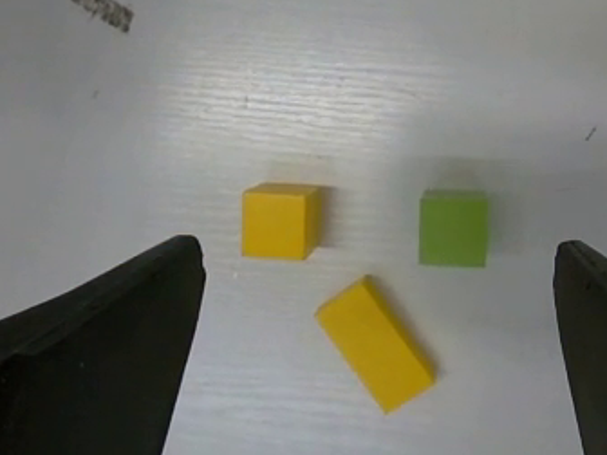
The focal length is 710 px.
(1) What's the camera's distance to the green cube near 454,230? [centimeters]
Solution: Around 25.5 cm
(2) Checking: how far is the longer yellow block near 373,345 from my camera right now? [centimeters]
Solution: Around 28.6 cm
(3) In terms of depth, which comes first from the camera: the yellow cube near 282,221 or the surface at 114,228?
Solution: The yellow cube near 282,221
(4) Give me the depth of the surface at 364,342. [centimeters]
Solution: Around 28.6 cm
(5) distance from camera to the surface at 37,38? [centimeters]
Solution: Around 30.9 cm
(6) Could you estimate how much farther the surface at 302,325 is from the camera than the surface at 168,358? [centimeters]
Solution: Around 16.5 cm
